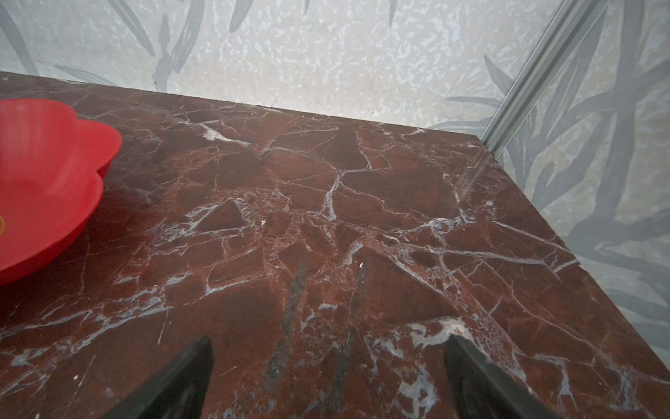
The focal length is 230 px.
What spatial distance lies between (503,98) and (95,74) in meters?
0.697

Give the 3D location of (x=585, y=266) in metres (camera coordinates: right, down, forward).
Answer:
(0.328, 0.066, 0.298)

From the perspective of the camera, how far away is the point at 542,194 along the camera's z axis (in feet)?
1.188

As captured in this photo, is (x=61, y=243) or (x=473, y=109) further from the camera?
(x=473, y=109)

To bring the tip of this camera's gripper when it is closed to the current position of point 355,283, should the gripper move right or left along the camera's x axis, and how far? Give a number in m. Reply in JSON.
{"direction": "right", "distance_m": 0.026}

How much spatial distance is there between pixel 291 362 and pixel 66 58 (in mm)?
559

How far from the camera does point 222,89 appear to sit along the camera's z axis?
41.0 centimetres

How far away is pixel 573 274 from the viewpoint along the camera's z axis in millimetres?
244

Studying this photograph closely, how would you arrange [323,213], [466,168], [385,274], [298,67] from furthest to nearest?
1. [298,67]
2. [466,168]
3. [323,213]
4. [385,274]

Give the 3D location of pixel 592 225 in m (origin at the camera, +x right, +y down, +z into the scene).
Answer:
(0.334, 0.017, 0.296)

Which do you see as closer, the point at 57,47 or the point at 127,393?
the point at 127,393

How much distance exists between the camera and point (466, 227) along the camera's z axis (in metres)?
0.268

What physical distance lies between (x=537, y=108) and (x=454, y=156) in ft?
0.526

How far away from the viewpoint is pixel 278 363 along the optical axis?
15.7cm

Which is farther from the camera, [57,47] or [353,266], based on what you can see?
[57,47]

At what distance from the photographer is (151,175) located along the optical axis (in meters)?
0.255

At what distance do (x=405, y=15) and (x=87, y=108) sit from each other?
463 mm

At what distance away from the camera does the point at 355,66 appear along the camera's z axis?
385 millimetres

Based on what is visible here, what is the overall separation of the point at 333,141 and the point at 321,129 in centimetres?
3.4

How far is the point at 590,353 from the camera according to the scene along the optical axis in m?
0.192

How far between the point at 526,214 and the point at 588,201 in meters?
0.084

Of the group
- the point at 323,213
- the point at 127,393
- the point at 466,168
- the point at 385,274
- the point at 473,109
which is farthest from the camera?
the point at 473,109

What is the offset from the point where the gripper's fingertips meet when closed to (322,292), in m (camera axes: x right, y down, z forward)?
(-0.002, 0.013, 0.101)

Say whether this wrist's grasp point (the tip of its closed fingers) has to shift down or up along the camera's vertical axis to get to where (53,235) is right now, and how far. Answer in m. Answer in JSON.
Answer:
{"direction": "up", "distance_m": 0.037}

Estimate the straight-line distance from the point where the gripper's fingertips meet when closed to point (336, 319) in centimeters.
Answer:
9.2

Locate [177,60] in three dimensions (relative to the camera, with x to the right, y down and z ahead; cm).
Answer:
(-24.1, -22.7, 38.2)

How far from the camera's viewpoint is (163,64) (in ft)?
1.268
